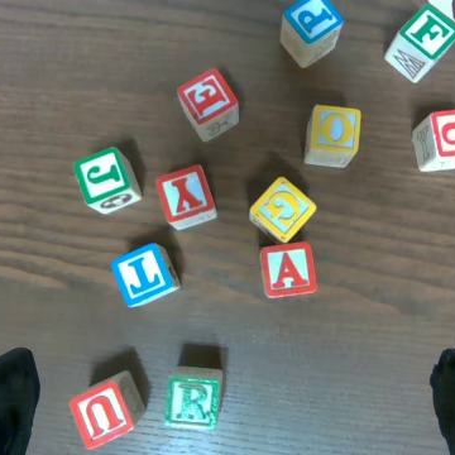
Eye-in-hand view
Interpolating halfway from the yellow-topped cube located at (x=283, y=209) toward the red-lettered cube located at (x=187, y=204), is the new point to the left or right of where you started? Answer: Left.
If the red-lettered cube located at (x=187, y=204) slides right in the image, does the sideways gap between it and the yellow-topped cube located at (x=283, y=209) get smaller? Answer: Yes.
